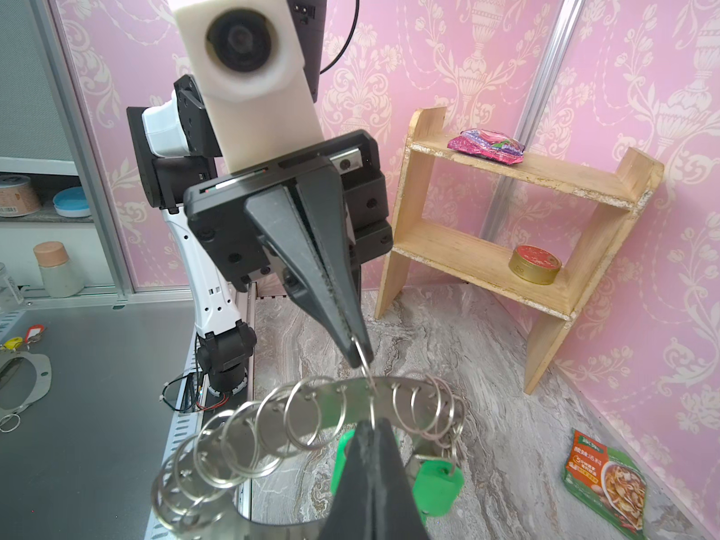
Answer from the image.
Could you work out the distance between the surface at 460,180 and the surface at 217,502?

Approximately 893 mm.

Could you work out the distance between the surface at 126,474 and the surface at 234,98?

Approximately 584 mm.

Could you work out the distance between the surface at 246,164 and the surface at 281,352?

Approximately 586 mm.

